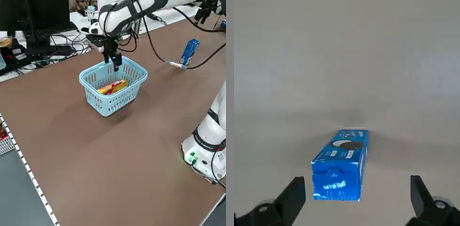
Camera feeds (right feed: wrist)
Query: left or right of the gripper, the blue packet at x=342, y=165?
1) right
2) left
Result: 2)
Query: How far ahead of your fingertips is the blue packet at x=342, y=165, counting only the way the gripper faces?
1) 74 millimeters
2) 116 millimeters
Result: 1)
